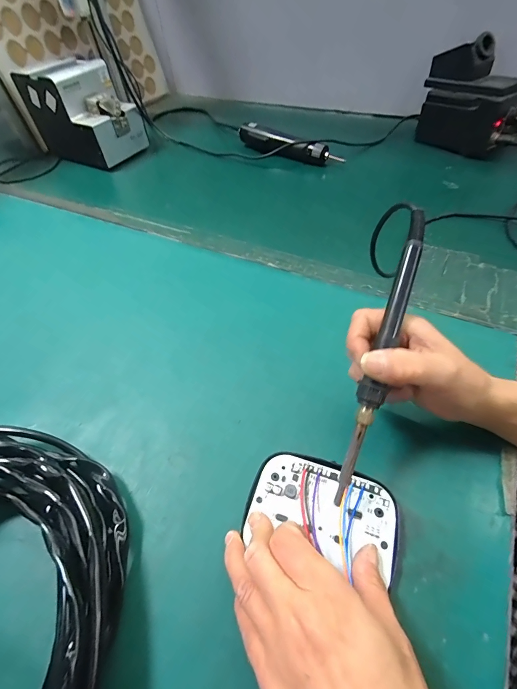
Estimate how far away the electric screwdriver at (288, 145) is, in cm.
63.4
